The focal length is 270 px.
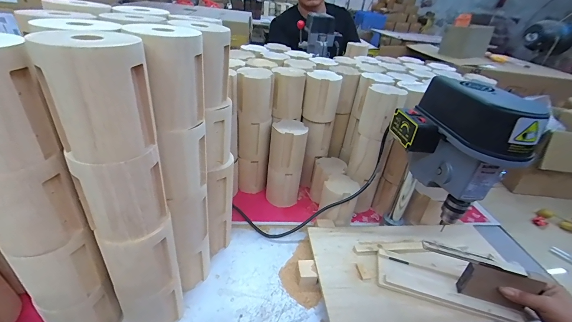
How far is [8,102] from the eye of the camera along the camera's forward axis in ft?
0.708

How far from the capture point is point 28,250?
0.278m

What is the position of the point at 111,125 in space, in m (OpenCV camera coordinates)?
(-0.149, -0.030, 0.232)

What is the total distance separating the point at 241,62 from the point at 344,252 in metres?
0.463

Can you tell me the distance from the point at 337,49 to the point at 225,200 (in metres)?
0.819

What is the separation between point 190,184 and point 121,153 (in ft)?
0.398

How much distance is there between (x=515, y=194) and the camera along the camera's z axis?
2.689ft

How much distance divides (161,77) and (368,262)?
456 mm

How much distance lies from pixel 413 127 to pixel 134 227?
1.317 feet

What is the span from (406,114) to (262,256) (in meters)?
0.372

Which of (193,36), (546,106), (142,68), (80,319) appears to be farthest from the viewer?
(546,106)

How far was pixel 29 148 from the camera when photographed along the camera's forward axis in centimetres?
23.7

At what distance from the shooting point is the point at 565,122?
34.32 inches

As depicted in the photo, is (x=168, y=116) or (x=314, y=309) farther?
(x=314, y=309)

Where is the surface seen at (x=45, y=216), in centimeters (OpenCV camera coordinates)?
(-23.5, 5.5, 26.6)

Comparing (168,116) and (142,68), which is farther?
(168,116)

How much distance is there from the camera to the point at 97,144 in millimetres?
233

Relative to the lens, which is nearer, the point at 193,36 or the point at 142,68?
the point at 142,68

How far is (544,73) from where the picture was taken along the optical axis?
46.86 inches

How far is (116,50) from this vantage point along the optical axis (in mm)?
209

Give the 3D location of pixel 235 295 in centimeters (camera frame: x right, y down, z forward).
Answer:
(-8.5, 22.8, 46.4)

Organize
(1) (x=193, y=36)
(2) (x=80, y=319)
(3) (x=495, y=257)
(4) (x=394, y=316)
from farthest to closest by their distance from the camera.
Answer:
(3) (x=495, y=257)
(4) (x=394, y=316)
(2) (x=80, y=319)
(1) (x=193, y=36)

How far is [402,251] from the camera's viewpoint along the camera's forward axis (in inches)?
21.05
